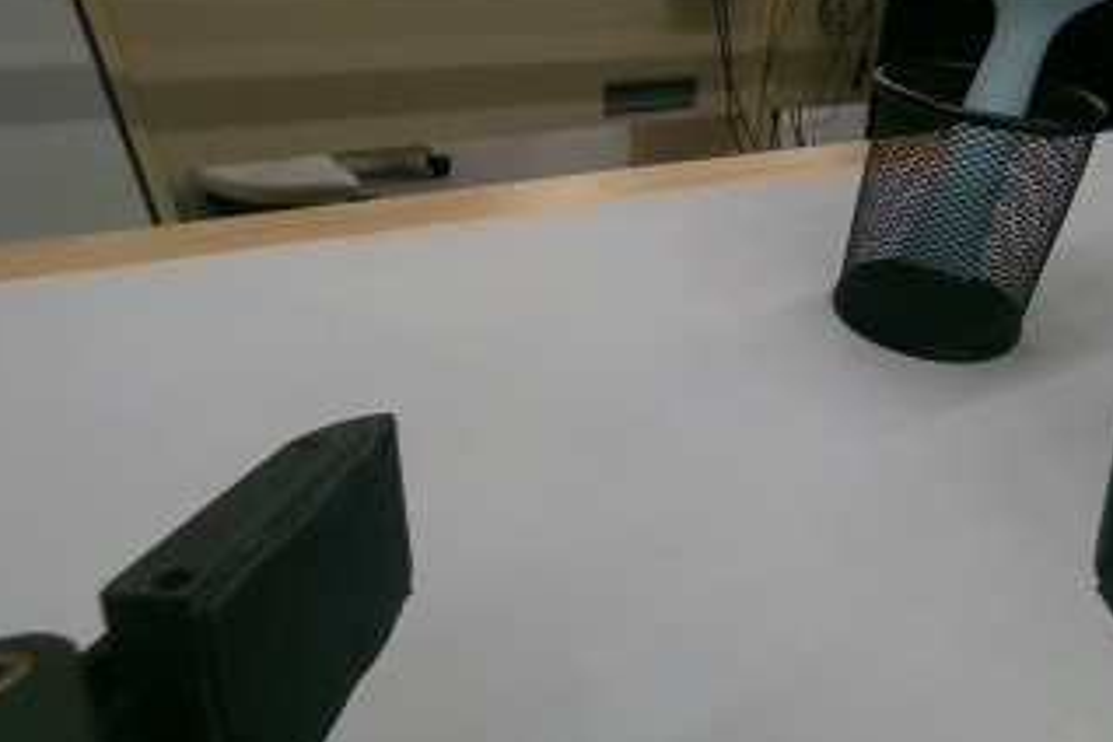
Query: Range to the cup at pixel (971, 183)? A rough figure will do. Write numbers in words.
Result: Twenty-eight centimetres
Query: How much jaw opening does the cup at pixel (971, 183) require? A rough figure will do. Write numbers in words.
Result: Eight centimetres
